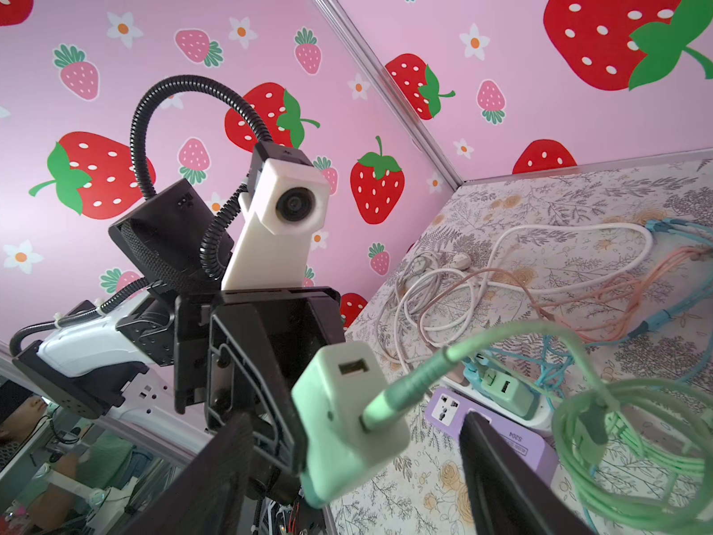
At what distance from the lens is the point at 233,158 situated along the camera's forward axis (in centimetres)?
72.2

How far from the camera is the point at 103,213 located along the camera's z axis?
0.65m

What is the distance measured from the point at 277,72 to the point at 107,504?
1502 millimetres

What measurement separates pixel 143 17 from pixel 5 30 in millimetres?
236

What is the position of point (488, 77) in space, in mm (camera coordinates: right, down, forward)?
(267, -359, 596)

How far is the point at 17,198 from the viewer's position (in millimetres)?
601

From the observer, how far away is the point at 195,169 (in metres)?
0.70

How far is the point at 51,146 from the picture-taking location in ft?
1.99

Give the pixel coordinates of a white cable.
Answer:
[582, 226]

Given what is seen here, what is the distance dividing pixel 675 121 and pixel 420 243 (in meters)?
0.51

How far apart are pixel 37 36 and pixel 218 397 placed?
0.84m

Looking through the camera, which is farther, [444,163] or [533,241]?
[444,163]

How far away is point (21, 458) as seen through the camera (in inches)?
28.96

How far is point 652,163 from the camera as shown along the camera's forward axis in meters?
0.46

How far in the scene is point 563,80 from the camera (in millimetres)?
502

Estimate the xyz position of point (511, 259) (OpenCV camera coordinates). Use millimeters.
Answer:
(283, -15, 548)

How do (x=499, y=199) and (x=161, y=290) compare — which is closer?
(x=161, y=290)

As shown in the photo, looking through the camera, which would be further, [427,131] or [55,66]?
[427,131]
